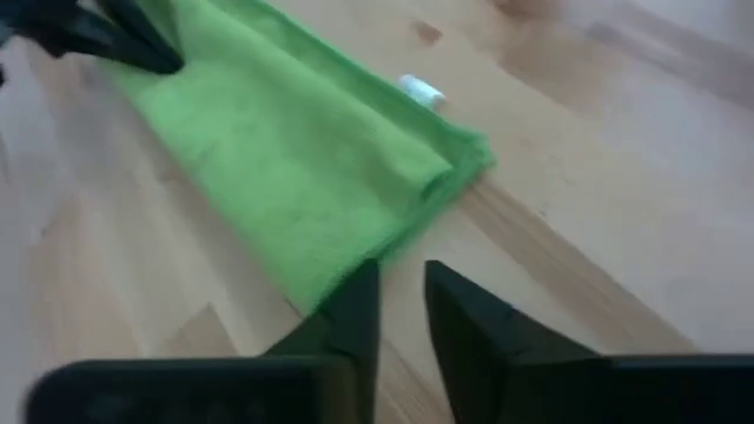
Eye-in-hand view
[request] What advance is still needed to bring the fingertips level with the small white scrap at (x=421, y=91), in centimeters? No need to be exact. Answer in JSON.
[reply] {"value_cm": 10}
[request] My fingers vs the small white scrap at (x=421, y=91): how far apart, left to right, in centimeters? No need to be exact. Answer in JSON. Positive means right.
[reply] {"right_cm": 1}
